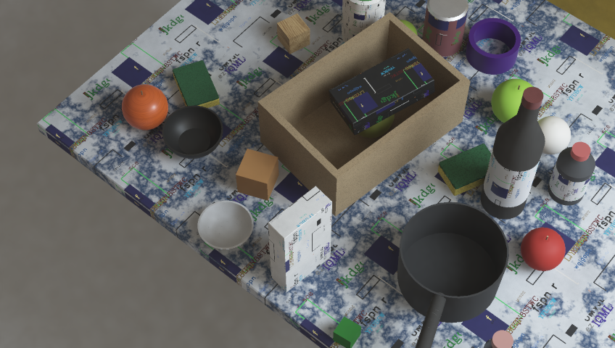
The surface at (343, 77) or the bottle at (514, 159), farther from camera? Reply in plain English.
The surface at (343, 77) is more distant.
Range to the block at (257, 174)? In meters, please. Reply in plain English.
It's roughly 1.83 m from the lens.
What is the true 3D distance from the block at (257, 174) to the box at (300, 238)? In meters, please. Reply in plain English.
Just about 0.20 m.
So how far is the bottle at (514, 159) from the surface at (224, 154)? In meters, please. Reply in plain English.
Straight line: 0.52 m.
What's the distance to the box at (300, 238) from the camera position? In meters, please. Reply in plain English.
It's roughly 1.67 m from the lens.
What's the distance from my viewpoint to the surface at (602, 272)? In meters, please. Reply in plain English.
About 1.79 m from the camera.
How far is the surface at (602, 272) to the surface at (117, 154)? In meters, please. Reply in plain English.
It's about 0.85 m.
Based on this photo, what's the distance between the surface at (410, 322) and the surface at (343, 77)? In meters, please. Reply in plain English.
That's roughly 0.47 m.
